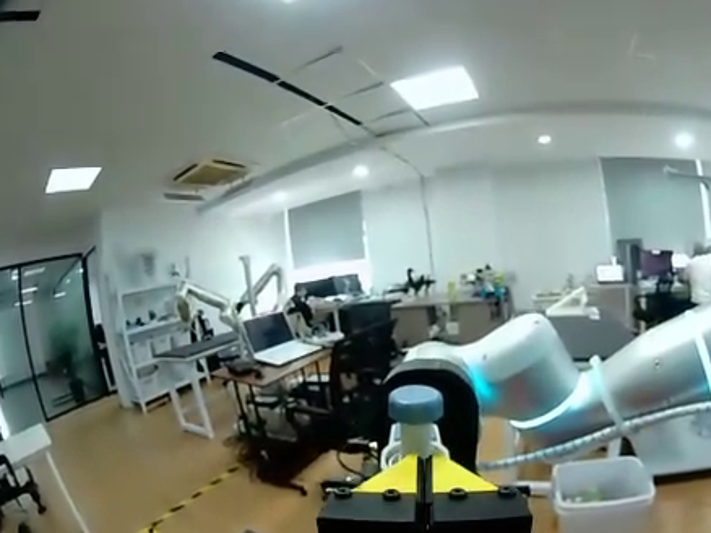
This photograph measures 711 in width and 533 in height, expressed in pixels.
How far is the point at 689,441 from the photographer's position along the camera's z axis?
1003 millimetres

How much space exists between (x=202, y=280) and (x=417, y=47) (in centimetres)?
431.3

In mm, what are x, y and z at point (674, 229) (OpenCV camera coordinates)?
(4261, -766, 3224)

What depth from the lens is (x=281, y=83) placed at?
7.435ft

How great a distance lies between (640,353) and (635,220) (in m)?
4.858

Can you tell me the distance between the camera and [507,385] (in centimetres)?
31.7

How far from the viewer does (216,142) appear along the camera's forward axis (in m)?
3.043

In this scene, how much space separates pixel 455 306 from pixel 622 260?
2504mm

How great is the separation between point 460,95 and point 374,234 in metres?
3.160

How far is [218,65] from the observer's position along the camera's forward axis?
1839 mm

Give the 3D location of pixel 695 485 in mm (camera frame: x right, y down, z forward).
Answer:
(1614, 993, 771)

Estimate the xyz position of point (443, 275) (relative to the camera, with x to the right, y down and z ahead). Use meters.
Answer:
(1.272, 0.119, 4.874)

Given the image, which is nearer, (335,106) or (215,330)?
(335,106)

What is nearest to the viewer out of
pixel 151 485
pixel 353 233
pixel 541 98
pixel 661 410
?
pixel 661 410

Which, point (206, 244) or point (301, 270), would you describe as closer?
point (206, 244)

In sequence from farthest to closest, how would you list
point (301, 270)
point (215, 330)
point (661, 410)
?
point (301, 270) → point (215, 330) → point (661, 410)

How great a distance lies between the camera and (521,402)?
30.9 cm

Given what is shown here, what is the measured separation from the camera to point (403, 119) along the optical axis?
3.212 meters

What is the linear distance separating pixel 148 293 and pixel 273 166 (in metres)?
2.344

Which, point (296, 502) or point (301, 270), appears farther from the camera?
point (301, 270)

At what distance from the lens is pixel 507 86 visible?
2461 mm

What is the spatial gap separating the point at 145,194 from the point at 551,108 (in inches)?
183.60

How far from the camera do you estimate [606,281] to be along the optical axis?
3.585 meters
